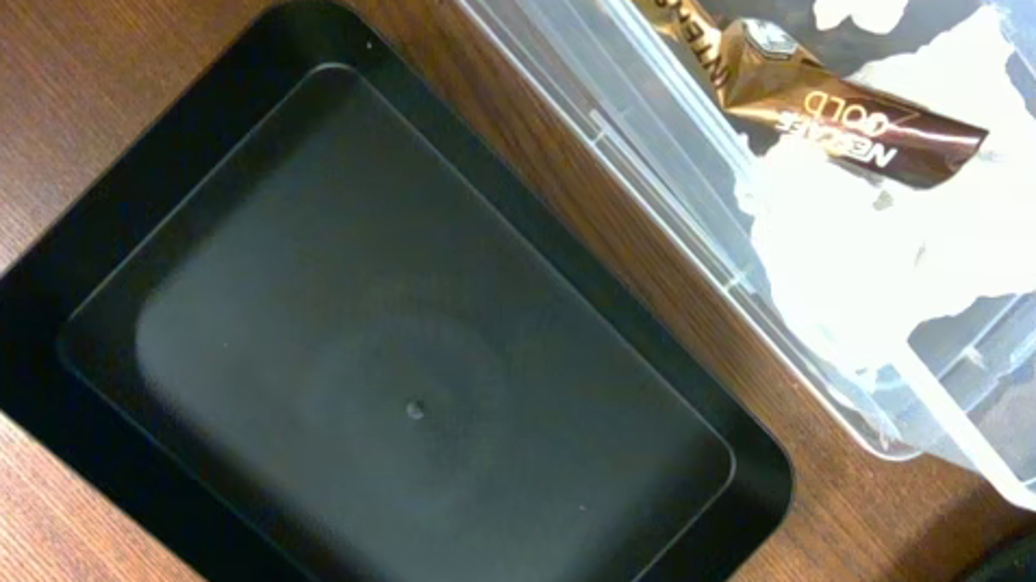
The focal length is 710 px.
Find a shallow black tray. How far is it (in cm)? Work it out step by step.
Location: (309, 337)
Edges: (212, 581), (564, 229)
Span in the image = √((564 - 212)² + (581 - 229)²) = 498 px
True span ≈ 19.3 cm
Depth = focal length × true span / span in the image = 710 × 19.3 / 498 = 27.5 cm
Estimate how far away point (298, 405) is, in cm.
29.4
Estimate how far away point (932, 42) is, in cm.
30.2
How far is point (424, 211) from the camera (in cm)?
29.2
